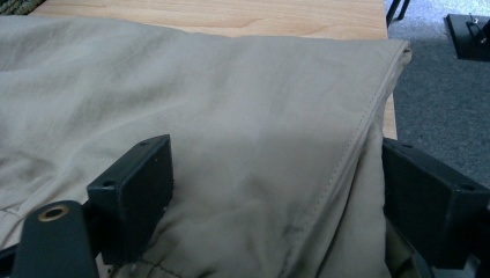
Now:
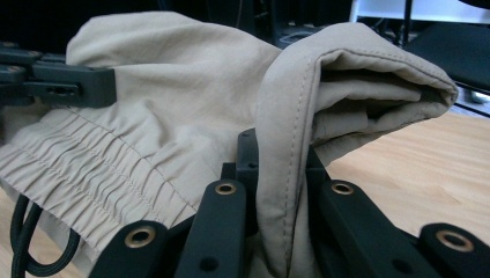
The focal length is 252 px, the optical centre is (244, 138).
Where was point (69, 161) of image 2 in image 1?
out of view
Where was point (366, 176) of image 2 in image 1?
out of view
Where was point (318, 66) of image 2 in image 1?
moved
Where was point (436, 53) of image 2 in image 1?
out of view
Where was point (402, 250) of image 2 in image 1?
on the gripper
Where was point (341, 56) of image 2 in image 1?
moved
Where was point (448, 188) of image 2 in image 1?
out of view
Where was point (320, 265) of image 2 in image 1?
on the gripper
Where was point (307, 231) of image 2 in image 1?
moved
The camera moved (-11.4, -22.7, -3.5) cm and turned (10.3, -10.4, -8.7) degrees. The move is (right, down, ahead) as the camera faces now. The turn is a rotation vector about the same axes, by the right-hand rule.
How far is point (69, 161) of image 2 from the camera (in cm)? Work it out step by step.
In image 1: out of view, so can't triangulate
Estimated depth ≈ 11.4 cm
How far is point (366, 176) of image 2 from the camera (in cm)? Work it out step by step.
In image 1: out of view, so can't triangulate
Estimated depth ≈ 35.4 cm
